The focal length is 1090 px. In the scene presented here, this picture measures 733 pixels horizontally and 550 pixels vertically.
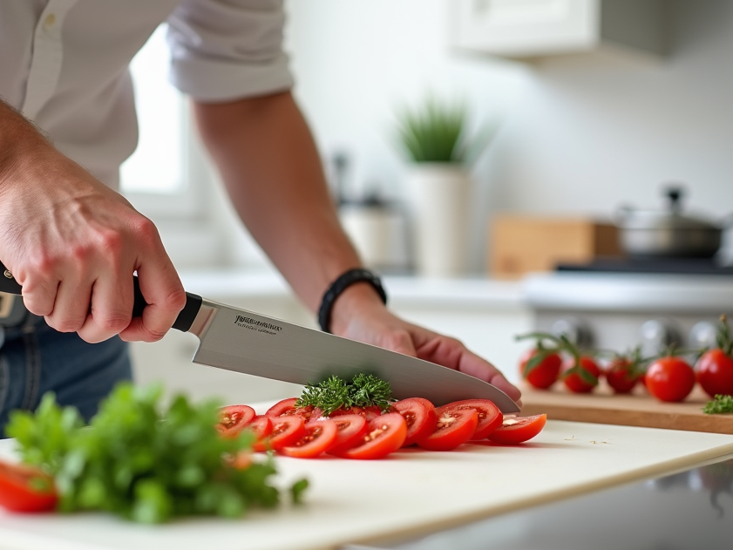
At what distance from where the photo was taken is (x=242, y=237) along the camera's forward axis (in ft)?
12.1

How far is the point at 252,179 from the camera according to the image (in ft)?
4.73

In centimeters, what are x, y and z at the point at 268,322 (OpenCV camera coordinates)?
(-10, 5, 105)

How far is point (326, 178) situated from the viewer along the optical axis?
1.48 meters

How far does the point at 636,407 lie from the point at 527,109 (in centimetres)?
209

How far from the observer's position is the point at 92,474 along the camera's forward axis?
61 centimetres

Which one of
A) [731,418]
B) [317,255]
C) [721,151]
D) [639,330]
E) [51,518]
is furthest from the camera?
[721,151]

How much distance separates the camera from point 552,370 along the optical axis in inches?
53.5

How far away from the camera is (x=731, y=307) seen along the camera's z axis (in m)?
2.23

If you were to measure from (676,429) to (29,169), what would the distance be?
717 millimetres

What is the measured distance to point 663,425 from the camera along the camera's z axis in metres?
1.17

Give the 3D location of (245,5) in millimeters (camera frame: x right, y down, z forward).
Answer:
(-162, -360, 1453)

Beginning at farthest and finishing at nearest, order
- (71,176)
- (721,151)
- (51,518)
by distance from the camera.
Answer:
1. (721,151)
2. (71,176)
3. (51,518)

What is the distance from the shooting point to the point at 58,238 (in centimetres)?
83

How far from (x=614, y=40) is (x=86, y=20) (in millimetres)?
1832

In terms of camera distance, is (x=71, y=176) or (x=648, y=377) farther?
(x=648, y=377)

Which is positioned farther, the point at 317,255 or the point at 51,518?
the point at 317,255

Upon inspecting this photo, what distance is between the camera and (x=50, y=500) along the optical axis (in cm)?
65

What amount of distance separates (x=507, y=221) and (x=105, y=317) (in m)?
2.20

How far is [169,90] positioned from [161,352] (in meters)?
1.34

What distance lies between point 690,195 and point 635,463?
221 cm

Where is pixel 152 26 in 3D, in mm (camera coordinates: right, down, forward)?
(-254, -295, 1289)

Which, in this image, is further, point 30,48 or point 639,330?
point 639,330
